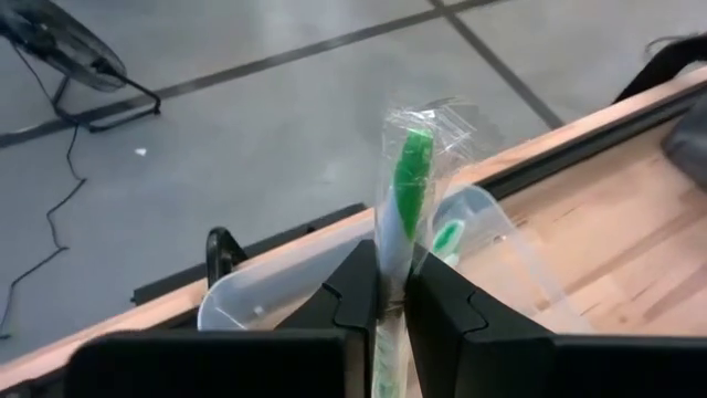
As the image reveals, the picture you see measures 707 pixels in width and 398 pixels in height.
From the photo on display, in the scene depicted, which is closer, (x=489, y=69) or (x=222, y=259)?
(x=222, y=259)

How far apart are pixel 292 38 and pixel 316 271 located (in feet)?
5.80

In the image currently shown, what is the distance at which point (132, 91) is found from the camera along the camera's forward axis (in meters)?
1.54

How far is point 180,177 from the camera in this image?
1.35 m

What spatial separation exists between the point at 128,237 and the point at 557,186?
52.35 inches

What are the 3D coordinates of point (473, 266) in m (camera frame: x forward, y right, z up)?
(0.297, 0.098, -0.054)

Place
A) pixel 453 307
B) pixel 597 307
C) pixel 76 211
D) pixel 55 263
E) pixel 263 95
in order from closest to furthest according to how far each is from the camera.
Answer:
1. pixel 453 307
2. pixel 597 307
3. pixel 55 263
4. pixel 76 211
5. pixel 263 95

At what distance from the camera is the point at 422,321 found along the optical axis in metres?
0.08

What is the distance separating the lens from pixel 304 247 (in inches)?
10.34

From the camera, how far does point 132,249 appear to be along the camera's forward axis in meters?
1.21

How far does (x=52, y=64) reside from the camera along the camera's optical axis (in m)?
1.27

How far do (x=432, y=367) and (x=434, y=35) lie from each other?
198.9 centimetres

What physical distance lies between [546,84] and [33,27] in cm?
200.5

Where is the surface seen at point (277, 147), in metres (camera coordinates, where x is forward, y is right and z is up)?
(1.435, -0.312, 0.218)

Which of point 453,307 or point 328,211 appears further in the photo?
point 328,211

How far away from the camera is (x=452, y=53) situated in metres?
1.75

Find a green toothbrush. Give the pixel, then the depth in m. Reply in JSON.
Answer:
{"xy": [411, 189], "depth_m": 0.074}

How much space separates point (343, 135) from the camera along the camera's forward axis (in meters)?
1.47
